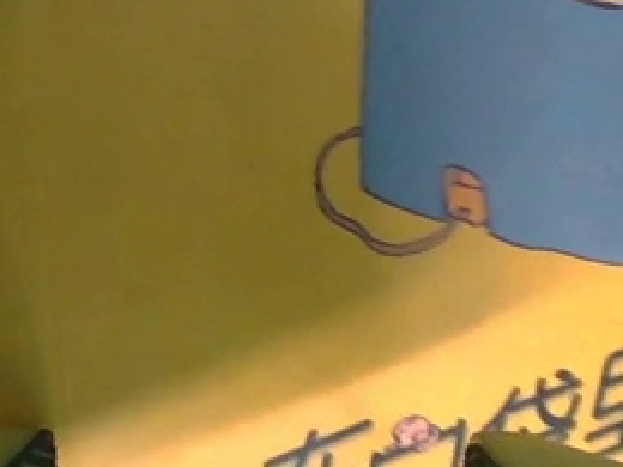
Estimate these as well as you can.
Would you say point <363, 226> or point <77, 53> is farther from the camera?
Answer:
point <363, 226>
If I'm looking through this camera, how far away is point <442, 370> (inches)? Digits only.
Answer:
4.4
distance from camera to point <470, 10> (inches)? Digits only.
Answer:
3.7
